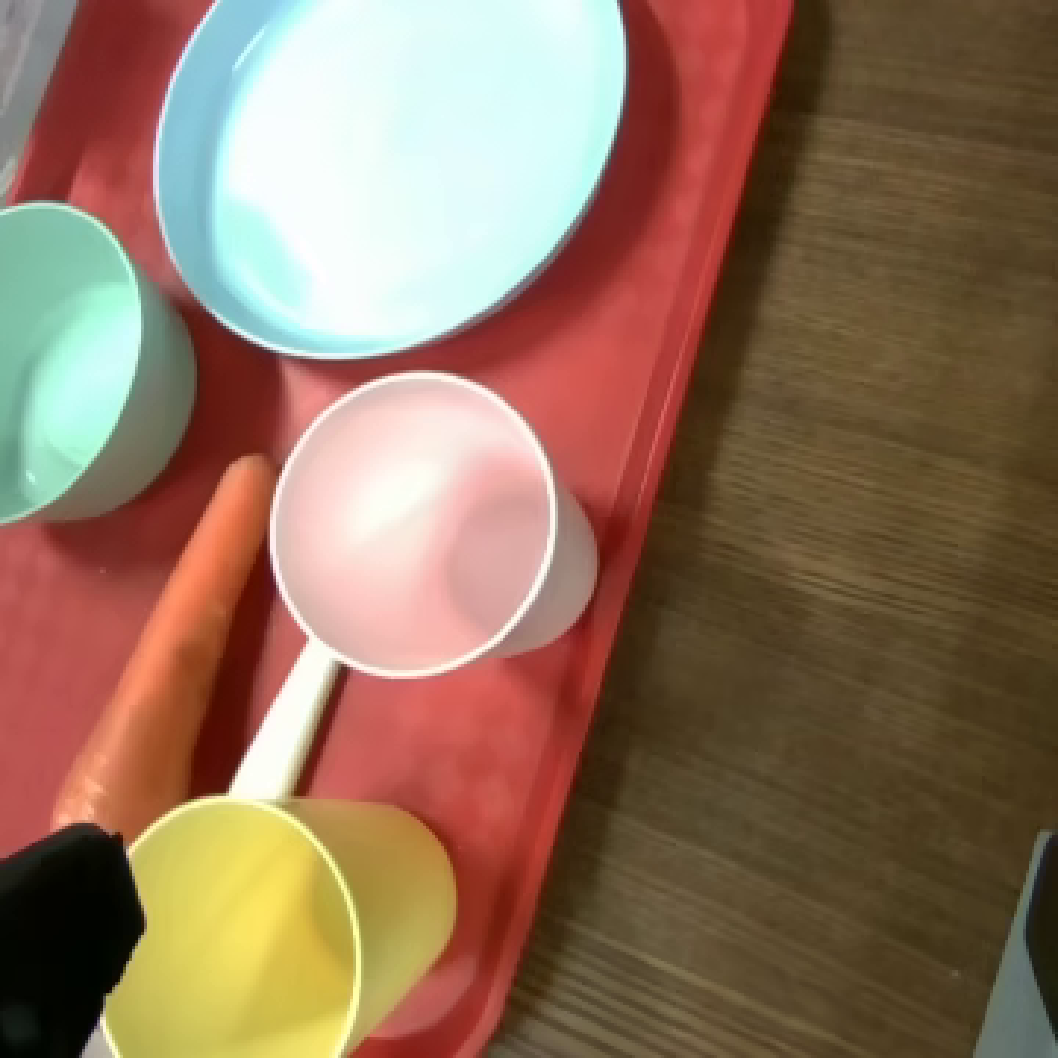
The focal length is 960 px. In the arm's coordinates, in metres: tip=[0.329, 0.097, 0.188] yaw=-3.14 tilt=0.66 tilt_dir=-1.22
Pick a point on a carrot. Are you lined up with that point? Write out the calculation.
Carrot: pixel (127, 780)
Where the gripper would land if lowered straight down: (745, 767)
Error right in the picture ≈ -0.194 m
Error up in the picture ≈ -0.008 m
Picture right, in the arm's axes = (cos(yaw), sin(yaw)) = (cos(-3.14), sin(-3.14)) = (-1.000, -0.002)
Picture up, in the arm's axes = (-sin(yaw), cos(yaw)) = (0.002, -1.000)
Move = error right × picture right + error up × picture up = -0.194 × (-1.000, -0.002) + (-0.008) × (0.002, -1.000) = (0.194, 0.008) m
New position = tip + move = (0.329, 0.097) + (0.194, 0.008) = (0.523, 0.105) m
Length of the move = √(0.194² + 0.008²) = 0.194 m
Lined up (within 0.02 m)? 0.194 ≥ 0.02, so no
